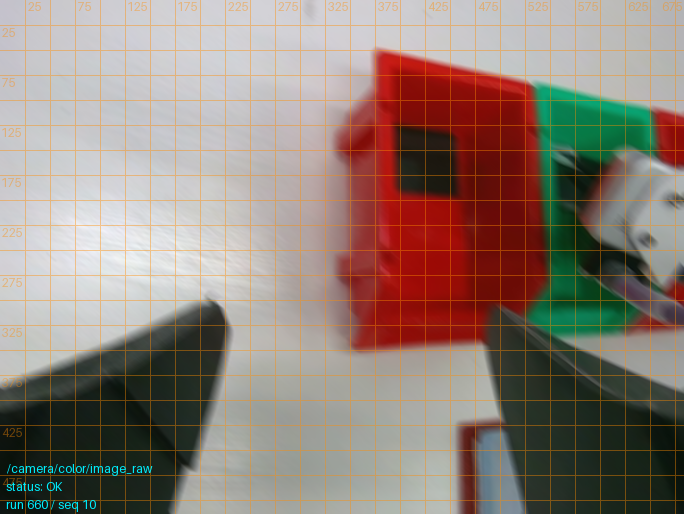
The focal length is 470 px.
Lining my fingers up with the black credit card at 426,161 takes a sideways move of 48 mm right.
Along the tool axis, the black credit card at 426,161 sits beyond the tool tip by 215 mm.
